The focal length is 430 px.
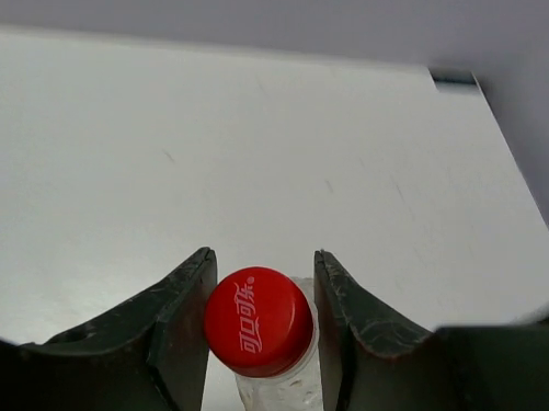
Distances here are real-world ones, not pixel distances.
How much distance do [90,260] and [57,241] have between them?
0.112ft

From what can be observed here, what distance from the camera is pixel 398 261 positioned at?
54.1 centimetres

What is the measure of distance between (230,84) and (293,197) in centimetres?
16.8

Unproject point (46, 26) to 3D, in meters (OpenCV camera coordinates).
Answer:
(-0.257, -0.201, 0.487)

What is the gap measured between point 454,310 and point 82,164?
471 millimetres

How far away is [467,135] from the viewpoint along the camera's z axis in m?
0.70

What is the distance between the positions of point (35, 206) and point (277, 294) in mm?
370

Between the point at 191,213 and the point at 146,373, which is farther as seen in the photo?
the point at 191,213

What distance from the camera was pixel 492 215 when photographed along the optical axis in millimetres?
642

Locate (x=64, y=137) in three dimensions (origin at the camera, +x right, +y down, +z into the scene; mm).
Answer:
(-216, -70, 443)

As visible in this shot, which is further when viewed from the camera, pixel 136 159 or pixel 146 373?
pixel 136 159

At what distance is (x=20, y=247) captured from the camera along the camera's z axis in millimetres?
387

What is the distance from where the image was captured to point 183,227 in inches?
17.81

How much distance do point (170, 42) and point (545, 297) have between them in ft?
2.07

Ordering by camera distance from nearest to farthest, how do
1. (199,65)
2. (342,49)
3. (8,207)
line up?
(8,207) → (199,65) → (342,49)

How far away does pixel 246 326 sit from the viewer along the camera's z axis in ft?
0.36

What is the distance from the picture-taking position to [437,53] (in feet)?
2.42

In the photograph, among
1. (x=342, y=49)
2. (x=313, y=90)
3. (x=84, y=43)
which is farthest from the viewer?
(x=342, y=49)

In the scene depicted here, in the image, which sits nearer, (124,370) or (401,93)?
(124,370)

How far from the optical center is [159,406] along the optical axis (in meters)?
0.08

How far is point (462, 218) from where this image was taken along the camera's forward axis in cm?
61.6

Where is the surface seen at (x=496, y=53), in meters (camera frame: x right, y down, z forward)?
(0.406, -0.278, 0.775)

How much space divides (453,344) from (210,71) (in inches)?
21.77
